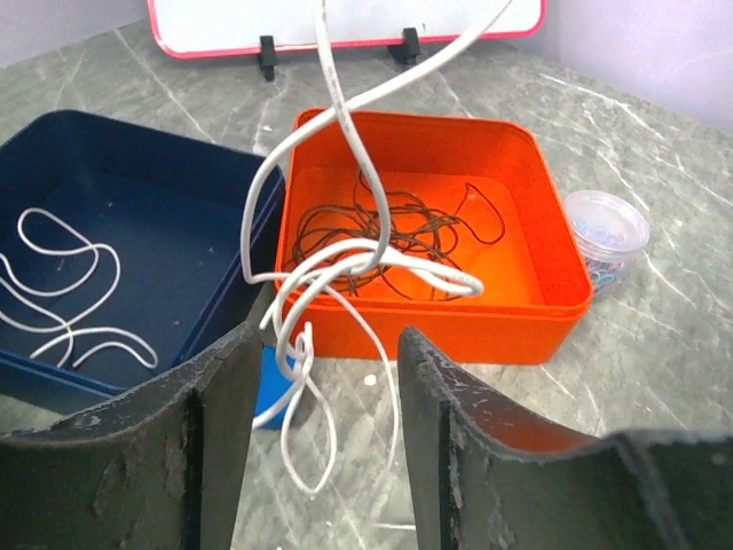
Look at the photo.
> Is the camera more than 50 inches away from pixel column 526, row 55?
no
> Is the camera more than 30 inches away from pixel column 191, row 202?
no
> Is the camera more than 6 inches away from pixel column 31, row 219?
yes
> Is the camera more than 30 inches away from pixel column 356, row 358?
no
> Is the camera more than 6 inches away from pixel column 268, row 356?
yes
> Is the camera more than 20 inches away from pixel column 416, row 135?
no
